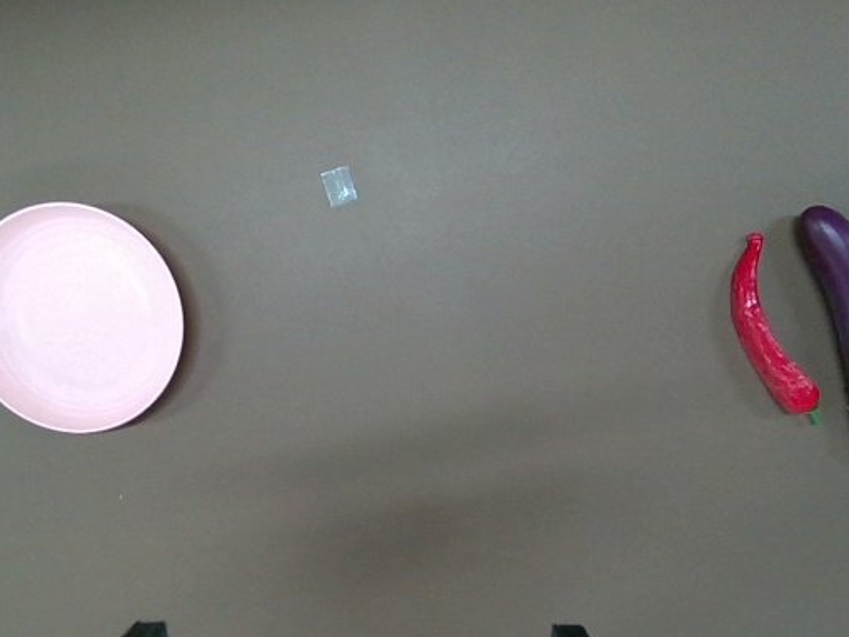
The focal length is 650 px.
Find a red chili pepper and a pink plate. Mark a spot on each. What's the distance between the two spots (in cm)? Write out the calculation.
Red chili pepper: pixel (788, 382), depth: about 54.8 cm
Pink plate: pixel (69, 307), depth: about 56.9 cm
Offset in the image plane: about 62.8 cm
Depth offset = 56.9 - 54.8 = 2.1 cm
Straight-line distance = sqrt(offset in the image plane^2 + depth offset^2) = sqrt(62.8^2 + 2.1^2) = 62.8 cm
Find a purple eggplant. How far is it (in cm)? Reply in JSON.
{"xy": [839, 257], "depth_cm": 51.9}
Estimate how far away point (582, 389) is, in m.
0.573
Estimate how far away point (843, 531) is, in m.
0.586
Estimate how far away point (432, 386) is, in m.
0.576
